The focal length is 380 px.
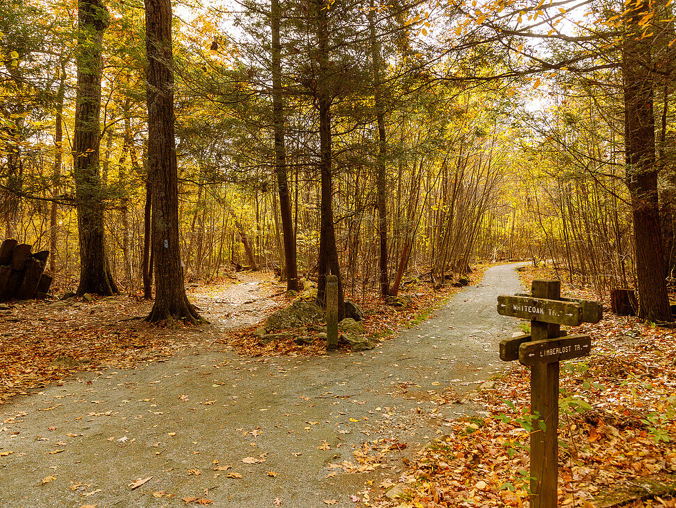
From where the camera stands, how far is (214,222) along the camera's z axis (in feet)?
70.5

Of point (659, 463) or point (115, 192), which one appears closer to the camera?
point (659, 463)

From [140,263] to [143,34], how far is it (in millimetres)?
10877

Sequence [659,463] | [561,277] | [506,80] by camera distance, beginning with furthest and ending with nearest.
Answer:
[561,277]
[506,80]
[659,463]

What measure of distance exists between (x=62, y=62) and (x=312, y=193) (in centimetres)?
1021

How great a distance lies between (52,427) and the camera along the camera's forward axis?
14.7 ft

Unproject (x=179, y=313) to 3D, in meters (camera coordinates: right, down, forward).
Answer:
(-4.20, 1.57, 9.76)

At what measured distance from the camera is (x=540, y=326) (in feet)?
9.13

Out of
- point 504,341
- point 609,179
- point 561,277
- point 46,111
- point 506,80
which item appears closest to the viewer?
point 504,341

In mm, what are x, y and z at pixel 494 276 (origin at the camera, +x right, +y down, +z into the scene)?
(9139, 1339, 22576)

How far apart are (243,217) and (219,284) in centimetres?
598

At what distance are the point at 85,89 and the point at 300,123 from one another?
778cm

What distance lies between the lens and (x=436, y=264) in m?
18.5

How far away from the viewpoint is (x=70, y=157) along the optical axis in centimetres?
1744

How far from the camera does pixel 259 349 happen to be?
805cm

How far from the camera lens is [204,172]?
9621 millimetres

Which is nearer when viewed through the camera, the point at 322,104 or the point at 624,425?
the point at 624,425

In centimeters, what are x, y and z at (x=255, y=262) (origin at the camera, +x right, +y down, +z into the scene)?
(-639, 64, 2878)

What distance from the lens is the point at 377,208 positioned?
39.1 feet

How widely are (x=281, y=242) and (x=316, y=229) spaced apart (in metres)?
5.92

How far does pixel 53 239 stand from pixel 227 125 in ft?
40.8

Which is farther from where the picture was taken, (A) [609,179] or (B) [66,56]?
(A) [609,179]

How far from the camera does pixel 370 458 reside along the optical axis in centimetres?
391
